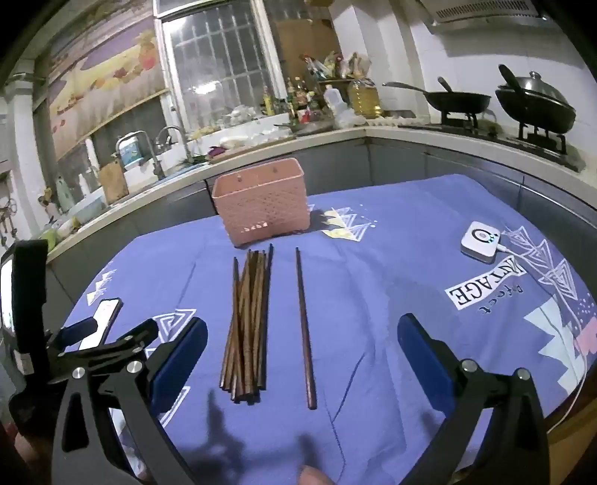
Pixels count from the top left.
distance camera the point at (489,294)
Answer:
approx. 21.1 cm
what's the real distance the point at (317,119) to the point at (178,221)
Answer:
approx. 95.3 cm
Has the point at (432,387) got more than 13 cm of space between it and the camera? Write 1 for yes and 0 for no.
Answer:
0
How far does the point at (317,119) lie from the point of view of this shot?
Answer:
approx. 118.5 cm
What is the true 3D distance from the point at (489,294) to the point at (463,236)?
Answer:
approx. 13.7 cm
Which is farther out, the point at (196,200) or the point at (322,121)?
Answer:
the point at (322,121)
